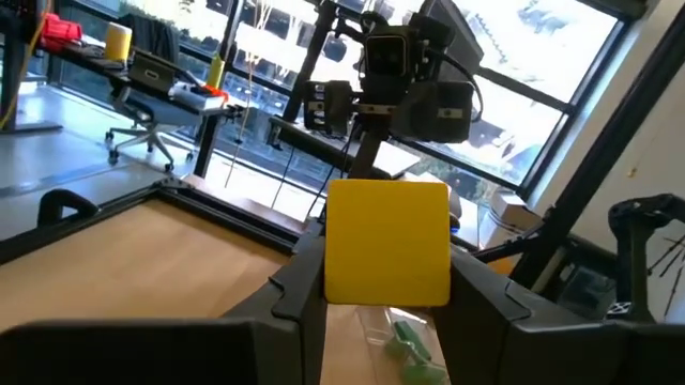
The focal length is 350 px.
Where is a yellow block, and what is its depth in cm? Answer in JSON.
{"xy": [386, 242], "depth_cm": 9.1}
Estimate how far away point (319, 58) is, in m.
1.163
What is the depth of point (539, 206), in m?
3.057
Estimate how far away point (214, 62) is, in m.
2.370
